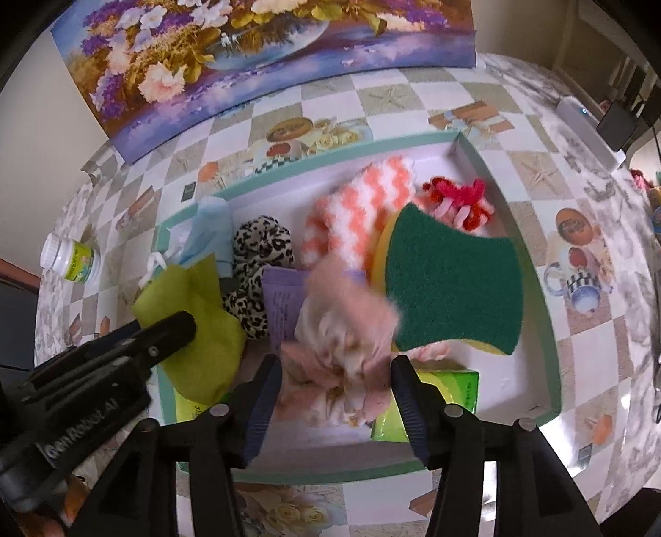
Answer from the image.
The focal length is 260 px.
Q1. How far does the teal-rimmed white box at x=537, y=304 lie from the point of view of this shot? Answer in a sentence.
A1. The image puts the teal-rimmed white box at x=537, y=304 at a depth of 13.4 centimetres.

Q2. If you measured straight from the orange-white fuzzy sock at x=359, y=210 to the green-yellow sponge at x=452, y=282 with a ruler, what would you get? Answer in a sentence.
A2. The distance from the orange-white fuzzy sock at x=359, y=210 to the green-yellow sponge at x=452, y=282 is 6.3 centimetres.

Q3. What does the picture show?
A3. A black gripper reaches over a green-rimmed white tray of soft items, including a sponge, cloths and scrunchies, on a patterned tablecloth beside a floral painting.

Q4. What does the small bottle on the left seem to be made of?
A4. Plastic

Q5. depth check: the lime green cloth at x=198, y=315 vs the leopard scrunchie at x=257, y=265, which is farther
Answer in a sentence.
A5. Between the lime green cloth at x=198, y=315 and the leopard scrunchie at x=257, y=265, the object deeper in the scene is the leopard scrunchie.

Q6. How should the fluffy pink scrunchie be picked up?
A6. Pinch its fabric gently and lift straight up so it doesn't drag nearby items along.

